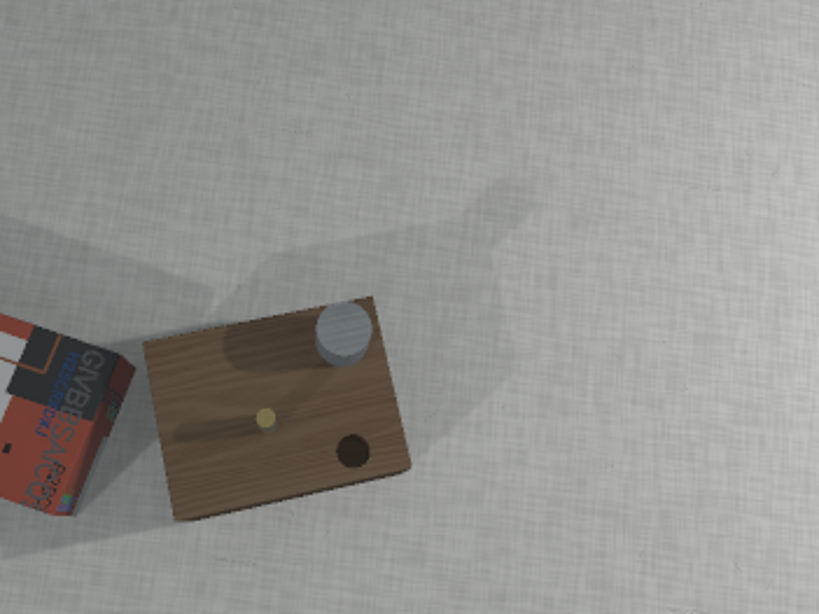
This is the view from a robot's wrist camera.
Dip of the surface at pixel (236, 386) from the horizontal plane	0 degrees
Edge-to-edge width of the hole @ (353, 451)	1.5 centimetres
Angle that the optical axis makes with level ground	75 degrees
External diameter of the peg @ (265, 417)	0.8 centimetres
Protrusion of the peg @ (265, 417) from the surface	2.3 centimetres
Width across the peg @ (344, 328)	2.4 centimetres
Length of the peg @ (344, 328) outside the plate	2.7 centimetres
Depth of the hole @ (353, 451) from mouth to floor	2.5 centimetres
